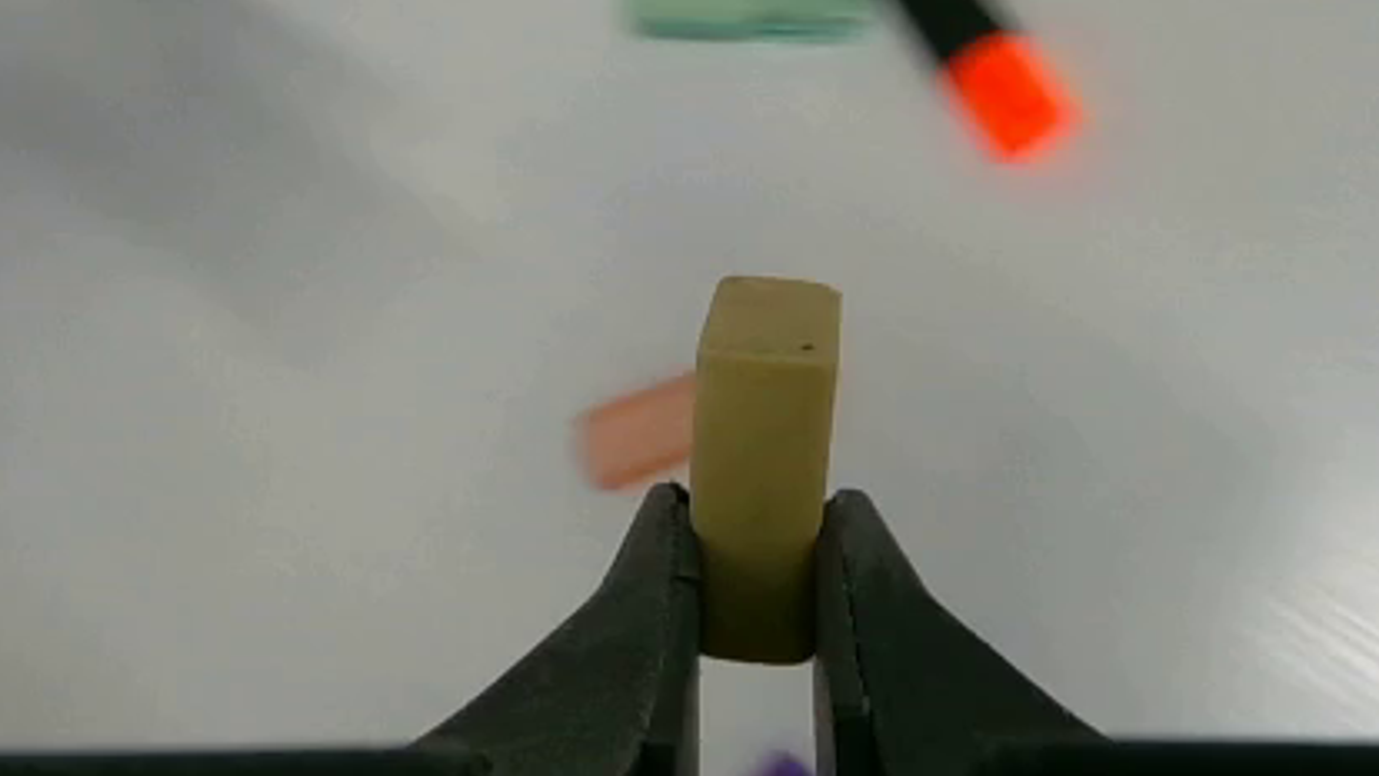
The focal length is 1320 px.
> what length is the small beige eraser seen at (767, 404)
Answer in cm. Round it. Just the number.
4
